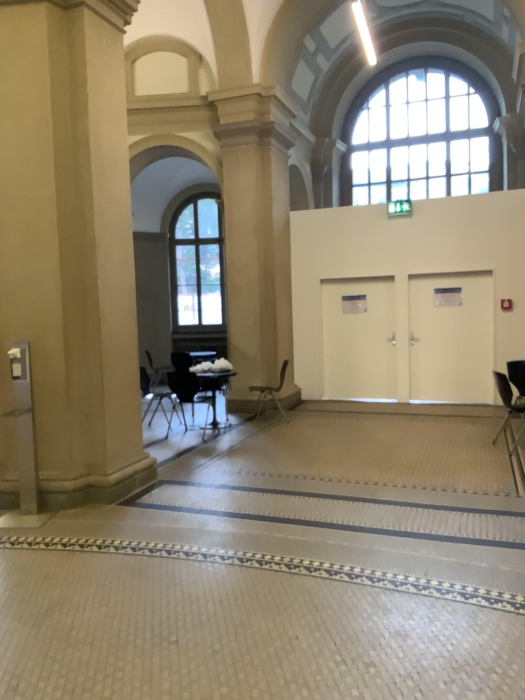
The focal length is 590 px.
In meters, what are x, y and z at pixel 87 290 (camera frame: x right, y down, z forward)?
(-1.43, -0.47, 4.78)

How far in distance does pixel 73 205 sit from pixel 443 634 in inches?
155

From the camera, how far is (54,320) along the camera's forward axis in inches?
182

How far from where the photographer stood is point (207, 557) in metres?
3.63

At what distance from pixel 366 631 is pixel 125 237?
356 centimetres

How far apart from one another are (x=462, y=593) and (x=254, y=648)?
1168 millimetres

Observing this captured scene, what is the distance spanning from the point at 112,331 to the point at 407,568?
293 centimetres

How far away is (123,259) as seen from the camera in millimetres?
4945

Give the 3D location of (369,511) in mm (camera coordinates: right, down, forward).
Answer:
(784, 1213, 4367)

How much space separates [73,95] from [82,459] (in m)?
2.92

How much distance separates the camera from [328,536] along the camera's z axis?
3930 mm

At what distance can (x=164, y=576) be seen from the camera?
3.38 metres

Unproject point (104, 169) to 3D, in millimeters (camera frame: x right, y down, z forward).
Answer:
(-1320, -1474, 4859)

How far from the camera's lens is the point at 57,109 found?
4621mm

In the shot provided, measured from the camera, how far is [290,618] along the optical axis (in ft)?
9.48

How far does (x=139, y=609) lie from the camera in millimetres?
3010

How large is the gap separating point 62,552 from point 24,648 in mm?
1063

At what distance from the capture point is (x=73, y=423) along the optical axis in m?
4.75
